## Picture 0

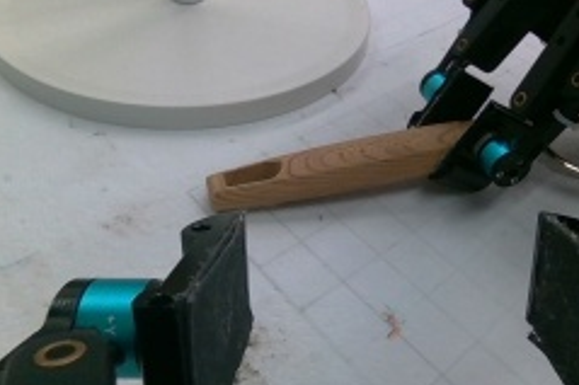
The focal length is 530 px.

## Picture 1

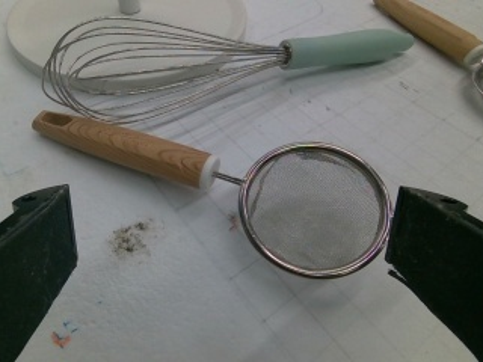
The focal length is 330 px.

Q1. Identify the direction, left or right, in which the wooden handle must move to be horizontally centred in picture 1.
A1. right

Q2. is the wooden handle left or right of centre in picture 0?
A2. right

